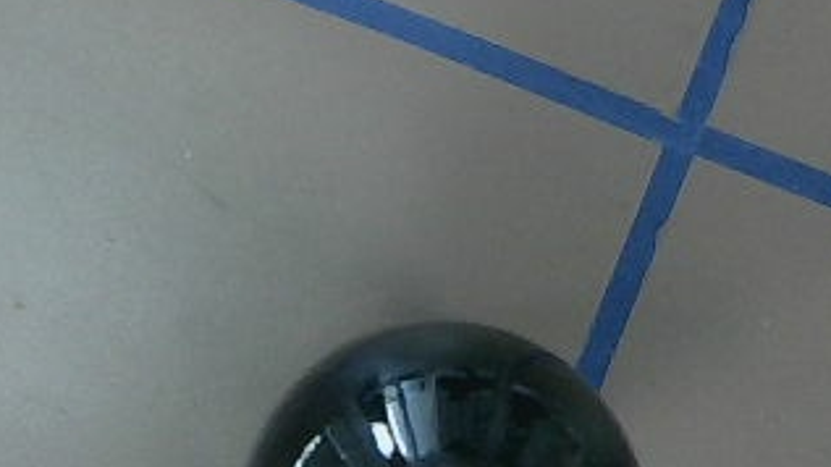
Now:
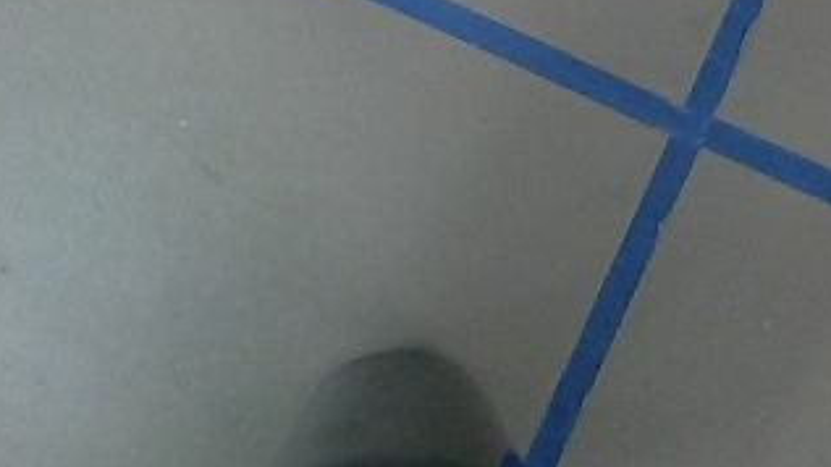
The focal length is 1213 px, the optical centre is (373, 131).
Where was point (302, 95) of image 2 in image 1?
[302, 123]
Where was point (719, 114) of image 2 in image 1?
[710, 122]
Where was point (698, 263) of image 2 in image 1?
[696, 268]
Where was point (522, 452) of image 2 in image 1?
hidden
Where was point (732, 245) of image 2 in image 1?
[728, 249]
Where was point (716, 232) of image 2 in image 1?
[712, 237]
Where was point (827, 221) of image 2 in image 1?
[819, 222]
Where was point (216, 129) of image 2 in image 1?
[220, 160]
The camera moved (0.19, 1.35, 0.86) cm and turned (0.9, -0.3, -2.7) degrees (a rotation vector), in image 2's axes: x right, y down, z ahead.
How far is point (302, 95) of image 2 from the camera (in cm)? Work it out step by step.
In image 1: (302, 123)
Lens distortion: small
Without the rotation = (302, 123) rotated by (-0.9, 0.3, 2.7) degrees = (308, 139)
Shift in y = 139 - 95 = 44 px
Pixels from centre = 139 - 131 = 8 px
Depth = (focal length * move down - pixels from centre * move ahead) / shift = (1213 * 1.35 - 8 * 0.86) / 44 = (1637.55 - 6.88) / 44 = 1630.67 / 44 = 37.1 cm
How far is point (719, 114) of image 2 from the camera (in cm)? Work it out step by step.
In image 1: (710, 122)
Lens distortion: small
Without the rotation = (710, 122) rotated by (-0.9, 0.3, 2.7) degrees = (716, 157)
Shift in y = 157 - 114 = 43 px
Pixels from centre = 157 - 131 = 26 px
Depth = (focal length * move down - pixels from centre * move ahead) / shift = (1213 * 1.35 - 26 * 0.86) / 43 = (1637.55 - 22.36) / 43 = 1615.19 / 43 = 37.6 cm
